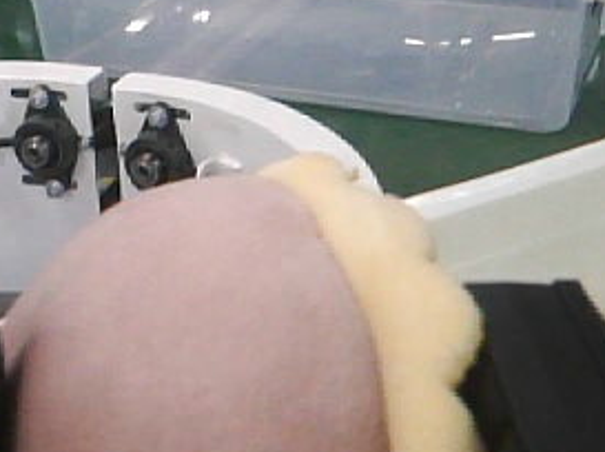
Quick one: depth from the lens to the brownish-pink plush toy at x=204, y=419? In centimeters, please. Roughly 10.0 cm.
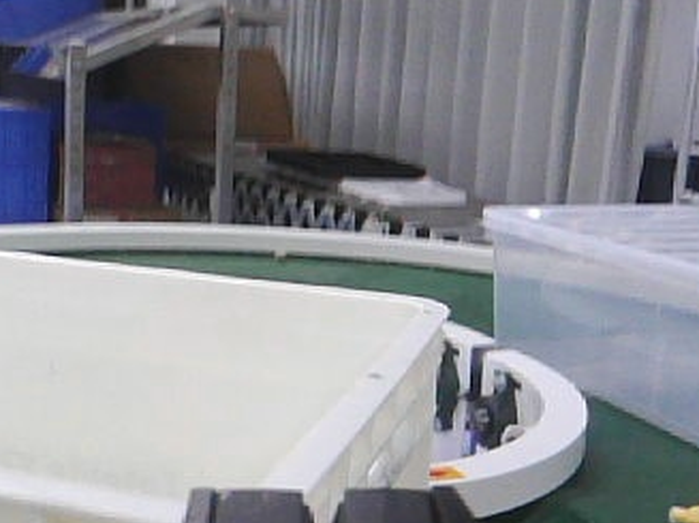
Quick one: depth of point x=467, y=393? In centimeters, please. Roughly 119.5 cm.
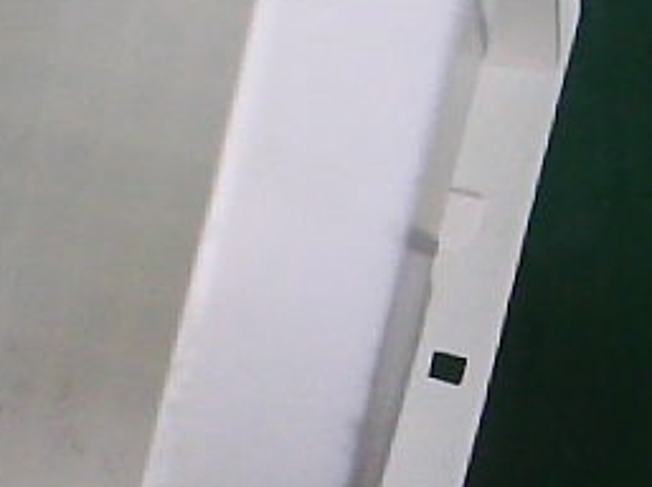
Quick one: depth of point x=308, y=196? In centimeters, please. Roughly 9.5 cm.
